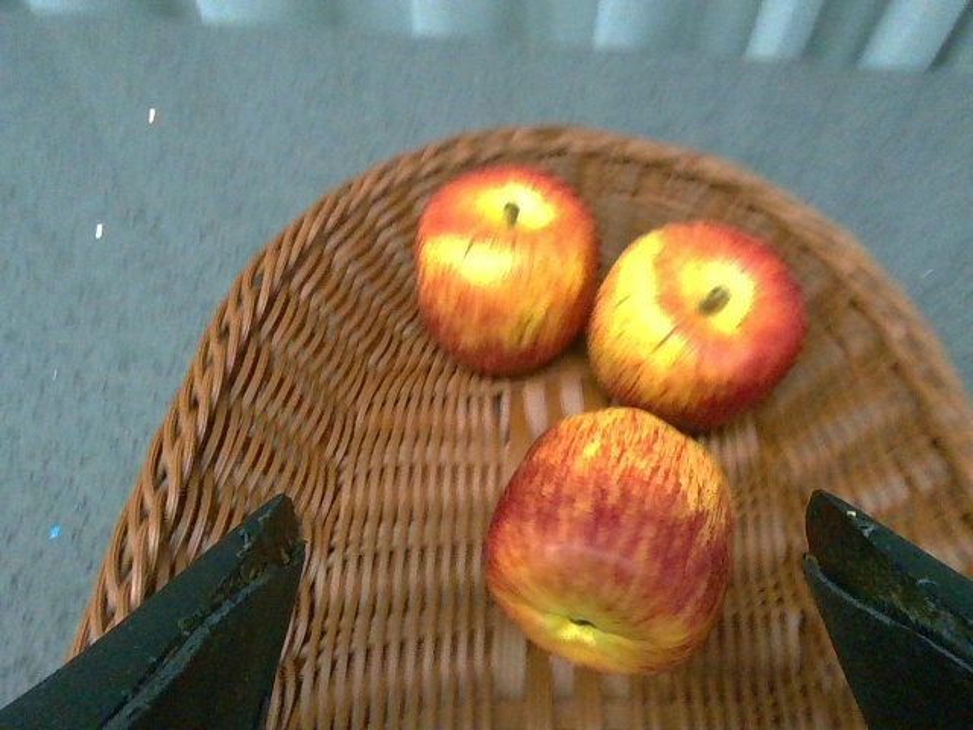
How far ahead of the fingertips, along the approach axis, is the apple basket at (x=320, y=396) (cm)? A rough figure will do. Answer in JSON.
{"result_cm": 11}

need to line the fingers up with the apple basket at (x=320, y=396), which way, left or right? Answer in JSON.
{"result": "left"}

